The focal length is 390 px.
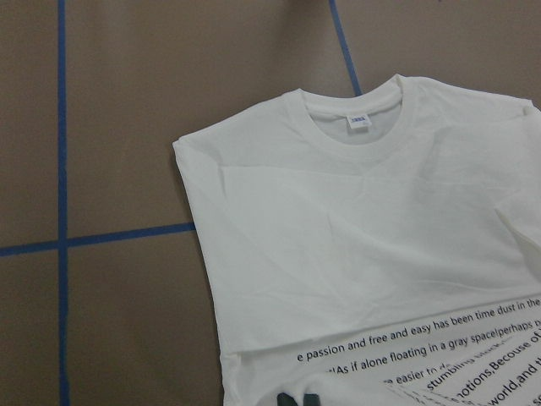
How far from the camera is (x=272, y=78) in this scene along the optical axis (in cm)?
55.4

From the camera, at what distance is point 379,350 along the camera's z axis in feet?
1.428

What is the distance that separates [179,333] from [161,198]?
0.524ft

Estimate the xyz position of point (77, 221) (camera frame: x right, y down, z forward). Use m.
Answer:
(-0.225, 0.018, 0.456)

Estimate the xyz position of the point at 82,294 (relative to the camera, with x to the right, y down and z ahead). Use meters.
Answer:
(-0.206, 0.098, 0.429)

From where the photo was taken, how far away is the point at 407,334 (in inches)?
17.52

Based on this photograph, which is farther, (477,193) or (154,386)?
(477,193)

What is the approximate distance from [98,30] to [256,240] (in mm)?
375

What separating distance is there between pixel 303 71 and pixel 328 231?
239 mm

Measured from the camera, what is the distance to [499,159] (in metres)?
0.538

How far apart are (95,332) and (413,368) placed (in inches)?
13.56

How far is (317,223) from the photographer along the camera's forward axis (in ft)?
1.585

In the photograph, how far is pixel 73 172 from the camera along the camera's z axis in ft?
1.563

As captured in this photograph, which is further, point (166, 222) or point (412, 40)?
point (412, 40)

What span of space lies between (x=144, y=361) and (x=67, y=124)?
30.6 centimetres

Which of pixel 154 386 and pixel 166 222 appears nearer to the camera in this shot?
pixel 154 386

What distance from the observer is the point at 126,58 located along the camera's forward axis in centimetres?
54.0

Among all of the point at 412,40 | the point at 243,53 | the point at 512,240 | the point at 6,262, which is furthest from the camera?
the point at 412,40

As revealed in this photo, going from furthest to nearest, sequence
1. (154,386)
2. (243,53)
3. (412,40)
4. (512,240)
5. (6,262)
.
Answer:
(412,40), (243,53), (512,240), (6,262), (154,386)

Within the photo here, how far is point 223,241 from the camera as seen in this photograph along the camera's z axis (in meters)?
0.463

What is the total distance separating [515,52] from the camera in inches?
24.30

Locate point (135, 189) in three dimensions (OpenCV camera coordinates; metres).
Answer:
(-0.164, -0.020, 0.477)

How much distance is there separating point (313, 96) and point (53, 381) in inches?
18.10
